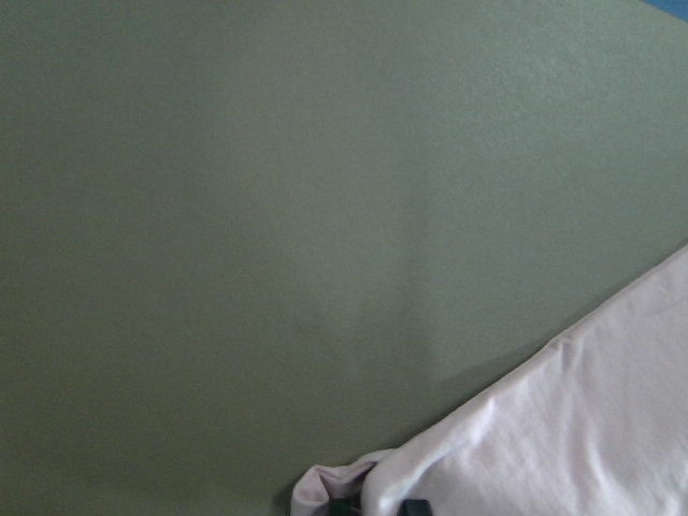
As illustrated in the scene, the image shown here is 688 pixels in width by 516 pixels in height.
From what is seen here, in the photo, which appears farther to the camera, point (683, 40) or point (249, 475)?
point (683, 40)

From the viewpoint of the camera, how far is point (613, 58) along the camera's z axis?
0.186m

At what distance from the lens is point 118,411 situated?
0.154 meters

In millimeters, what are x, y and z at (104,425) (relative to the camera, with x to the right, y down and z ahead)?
(-74, 50, 153)

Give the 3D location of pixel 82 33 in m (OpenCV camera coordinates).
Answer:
(-0.084, -0.073, 0.160)

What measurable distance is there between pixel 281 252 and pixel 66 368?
0.245 feet

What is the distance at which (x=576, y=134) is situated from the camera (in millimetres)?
182

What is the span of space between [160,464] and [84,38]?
0.138m

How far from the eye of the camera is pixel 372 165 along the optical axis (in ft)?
0.559

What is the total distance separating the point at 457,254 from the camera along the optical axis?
0.566 feet

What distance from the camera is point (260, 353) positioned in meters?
0.161

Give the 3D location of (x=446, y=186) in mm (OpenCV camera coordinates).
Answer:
(35, -26, 174)

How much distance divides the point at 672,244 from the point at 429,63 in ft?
0.367

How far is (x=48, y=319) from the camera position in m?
0.153

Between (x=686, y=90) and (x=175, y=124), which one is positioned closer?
(x=175, y=124)

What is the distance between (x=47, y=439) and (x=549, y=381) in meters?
0.163

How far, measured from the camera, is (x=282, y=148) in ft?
0.546

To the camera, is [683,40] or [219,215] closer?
[219,215]

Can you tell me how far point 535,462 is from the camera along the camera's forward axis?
0.170 meters

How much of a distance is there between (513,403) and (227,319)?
0.100 metres
